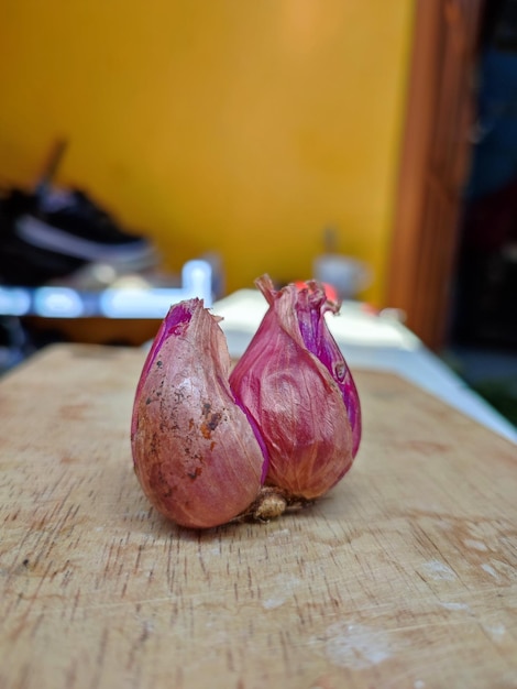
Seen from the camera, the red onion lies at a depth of 151 mm.
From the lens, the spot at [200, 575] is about 139 mm away.
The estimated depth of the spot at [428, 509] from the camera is 164 mm.
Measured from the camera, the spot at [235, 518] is 154 mm away.
